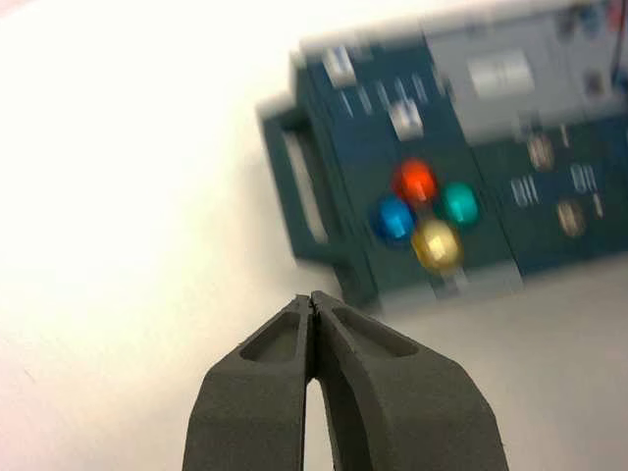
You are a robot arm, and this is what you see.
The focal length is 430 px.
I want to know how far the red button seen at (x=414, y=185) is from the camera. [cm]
29.9 cm
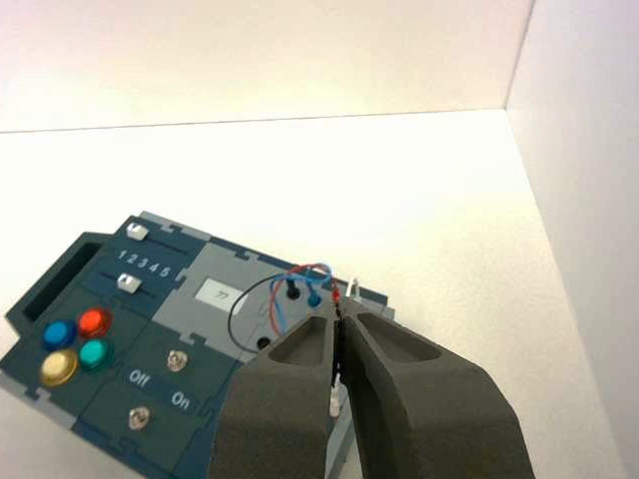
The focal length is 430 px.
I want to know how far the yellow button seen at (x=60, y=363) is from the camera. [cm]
37.5 cm
